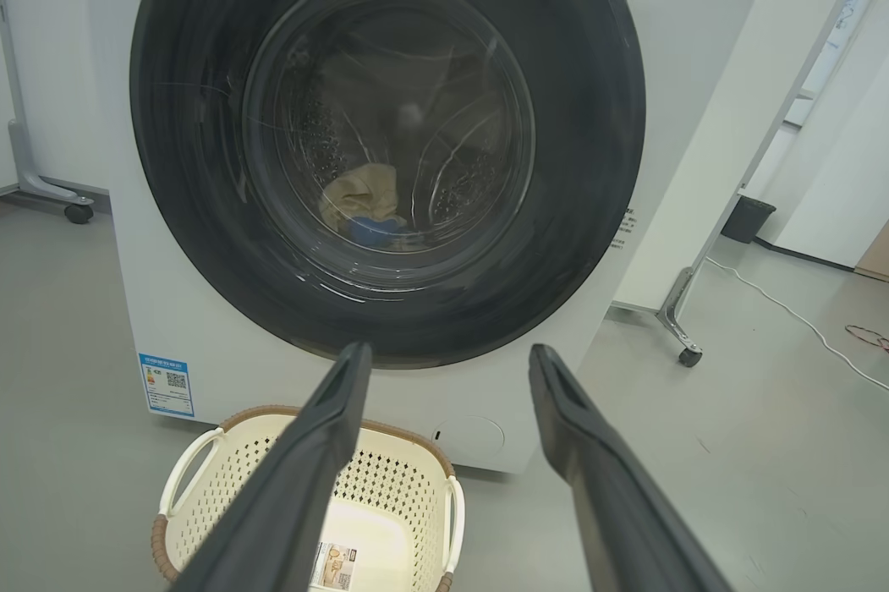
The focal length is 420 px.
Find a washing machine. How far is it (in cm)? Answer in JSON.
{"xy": [483, 106], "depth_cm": 41.4}
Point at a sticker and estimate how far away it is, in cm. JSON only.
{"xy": [167, 386], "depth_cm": 56.4}
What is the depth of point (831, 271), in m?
2.956
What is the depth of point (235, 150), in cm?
41.4
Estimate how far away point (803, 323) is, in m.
1.776
